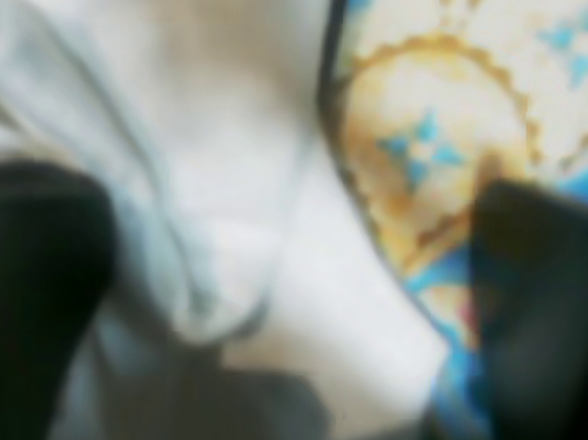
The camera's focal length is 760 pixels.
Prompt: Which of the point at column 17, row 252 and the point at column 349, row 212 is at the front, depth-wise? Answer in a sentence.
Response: Pretty sure it's the point at column 17, row 252.

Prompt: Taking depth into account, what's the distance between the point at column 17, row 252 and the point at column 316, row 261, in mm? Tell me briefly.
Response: Close to 50 mm.

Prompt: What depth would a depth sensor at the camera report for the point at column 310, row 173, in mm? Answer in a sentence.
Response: That's 119 mm.

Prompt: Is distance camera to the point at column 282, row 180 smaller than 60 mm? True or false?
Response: False.

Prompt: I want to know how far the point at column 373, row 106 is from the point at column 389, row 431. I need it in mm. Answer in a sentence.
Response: My estimate is 53 mm.

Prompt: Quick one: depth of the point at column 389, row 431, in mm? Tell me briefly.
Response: Depth: 125 mm.

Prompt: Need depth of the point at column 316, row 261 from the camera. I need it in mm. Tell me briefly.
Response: Somewhere near 120 mm.

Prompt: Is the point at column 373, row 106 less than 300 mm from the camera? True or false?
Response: True.

